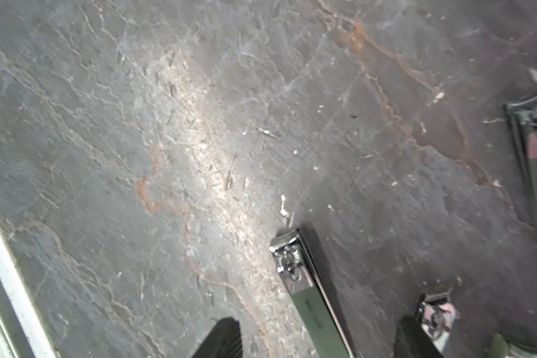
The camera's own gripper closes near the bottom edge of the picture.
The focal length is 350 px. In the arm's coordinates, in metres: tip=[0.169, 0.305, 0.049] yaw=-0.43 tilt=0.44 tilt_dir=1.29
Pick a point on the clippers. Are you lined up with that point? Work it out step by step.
Clippers: at (311, 301)
Going straight down, the gripper lands at: (326, 295)
Gap right in the image ≈ -0.005 m
Gap up in the image ≈ -0.002 m
Image right, in the arm's axes = (cos(yaw), sin(yaw)) = (cos(-0.43), sin(-0.43)) = (0.909, -0.417)
Image up, in the arm's axes = (-sin(yaw), cos(yaw)) = (0.417, 0.909)
Move = gap right × image right + gap up × image up = -0.005 × (0.909, -0.417) + (-0.002) × (0.417, 0.909) = (-0.005, 0.000) m
New position = tip + move = (0.169, 0.305) + (-0.005, 0.000) = (0.164, 0.305) m
Length of the move = √((-0.005)² + 0.000²) = 0.005 m
Lined up (within 0.02 m)? 0.005 < 0.02, so yes
